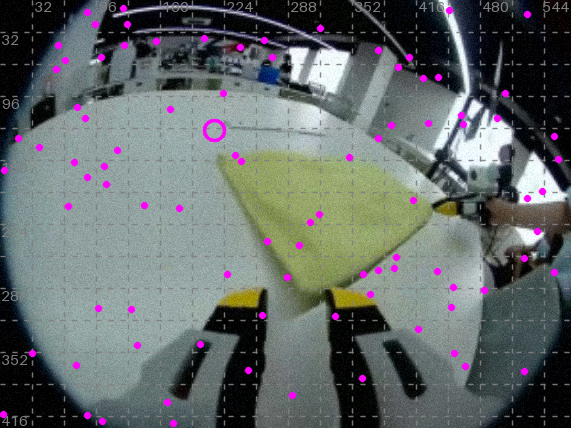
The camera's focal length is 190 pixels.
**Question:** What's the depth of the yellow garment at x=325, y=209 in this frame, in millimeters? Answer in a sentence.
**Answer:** It's 220 mm away.

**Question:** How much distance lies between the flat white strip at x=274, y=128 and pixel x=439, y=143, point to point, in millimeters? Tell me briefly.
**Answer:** Roughly 4652 mm in a straight line.

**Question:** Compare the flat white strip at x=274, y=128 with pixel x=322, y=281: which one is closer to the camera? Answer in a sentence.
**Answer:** That would be pixel x=322, y=281.

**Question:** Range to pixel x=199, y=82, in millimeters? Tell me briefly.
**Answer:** Depth: 3063 mm.

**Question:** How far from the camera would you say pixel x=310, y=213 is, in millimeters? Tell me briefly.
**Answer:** 205 mm, roughly.

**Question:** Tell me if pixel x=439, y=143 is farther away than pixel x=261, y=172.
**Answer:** Yes

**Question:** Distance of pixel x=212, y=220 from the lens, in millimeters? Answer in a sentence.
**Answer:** Its depth is about 158 mm.

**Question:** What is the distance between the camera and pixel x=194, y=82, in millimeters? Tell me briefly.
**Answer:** Estimated at 3008 mm.

